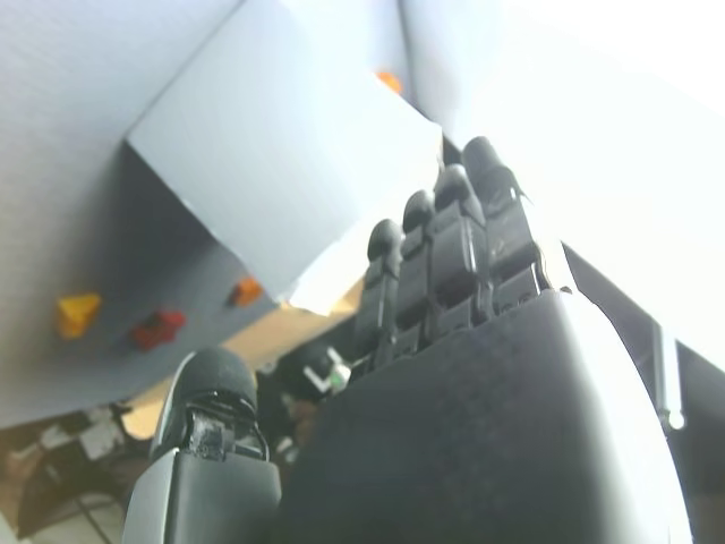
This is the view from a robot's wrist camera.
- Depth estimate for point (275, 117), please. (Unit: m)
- 0.238 metres
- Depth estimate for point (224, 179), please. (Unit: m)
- 0.241 metres
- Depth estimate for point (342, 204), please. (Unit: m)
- 0.222 metres
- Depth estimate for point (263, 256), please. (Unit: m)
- 0.230 metres
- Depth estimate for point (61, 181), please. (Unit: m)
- 0.249 metres
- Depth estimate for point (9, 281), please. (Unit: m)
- 0.273 metres
